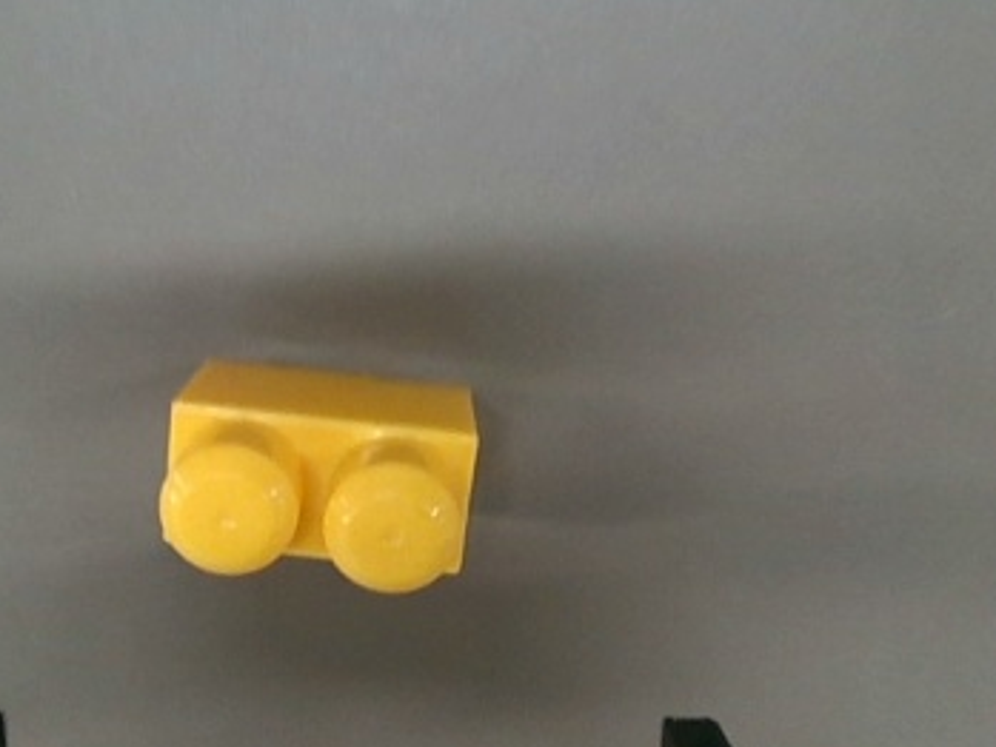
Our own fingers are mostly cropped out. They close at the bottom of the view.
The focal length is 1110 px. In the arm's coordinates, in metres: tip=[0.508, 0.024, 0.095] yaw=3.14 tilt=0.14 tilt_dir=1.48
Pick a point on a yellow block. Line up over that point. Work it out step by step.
Yellow block: at (323, 474)
Going straight down, the gripper lands at: (357, 587)
Gap right in the image ≈ -0.007 m
Gap up in the image ≈ 0.017 m
Image right, in the arm's axes = (cos(yaw), sin(yaw)) = (cos(3.14), sin(3.14)) = (-1.000, 0.002)
Image up, in the arm's axes = (-sin(yaw), cos(yaw)) = (-0.002, -1.000)
Move = gap right · image right + gap up · image up = -0.007 · (-1.000, 0.002) + 0.017 · (-0.002, -1.000) = (0.007, -0.017) m
New position = tip + move = (0.508, 0.024) + (0.007, -0.017) = (0.515, 0.007) m
Length of the move = √(0.007² + (-0.017)²) = 0.018 m
Already lined up (within 0.02 m)? 0.018 < 0.02, so yes
